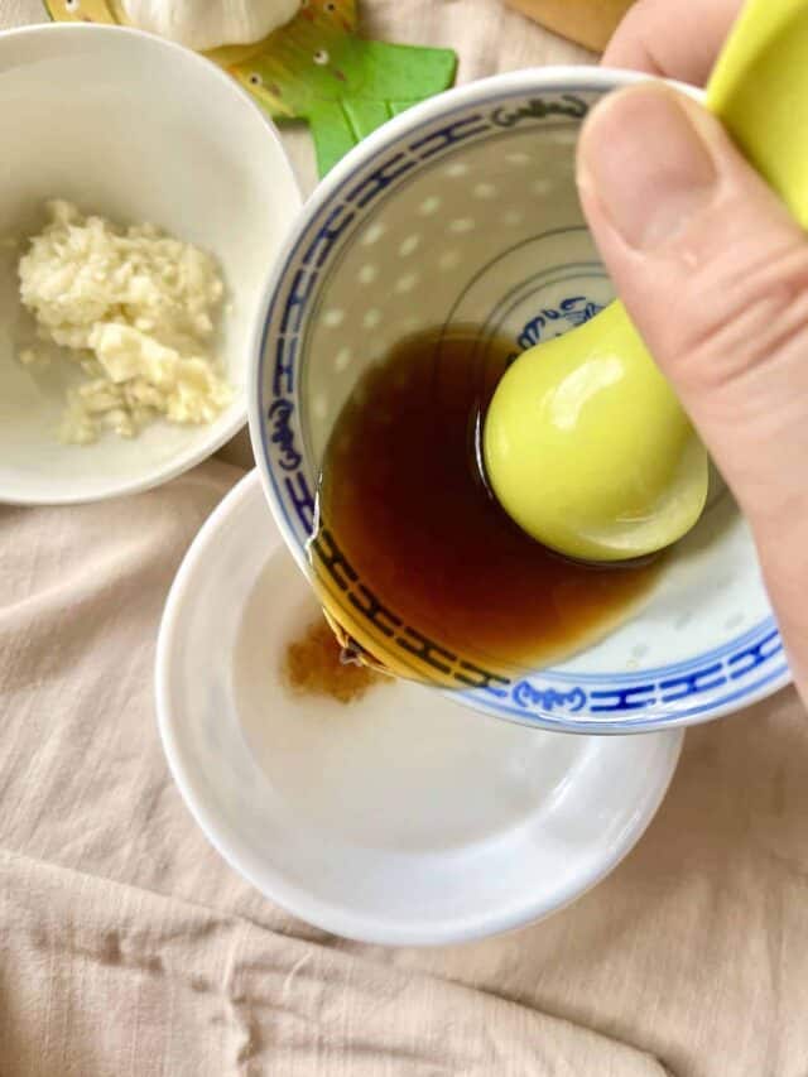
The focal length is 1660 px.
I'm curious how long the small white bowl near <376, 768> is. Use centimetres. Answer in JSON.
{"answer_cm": 10.2}
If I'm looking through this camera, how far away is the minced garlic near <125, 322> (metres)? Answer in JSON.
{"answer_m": 0.352}
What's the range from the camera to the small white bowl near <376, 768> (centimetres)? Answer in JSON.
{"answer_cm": 35.2}
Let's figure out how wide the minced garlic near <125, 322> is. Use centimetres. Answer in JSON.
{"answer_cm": 4.5}
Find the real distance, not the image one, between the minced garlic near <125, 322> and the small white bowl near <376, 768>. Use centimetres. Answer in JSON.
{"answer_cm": 10.8}
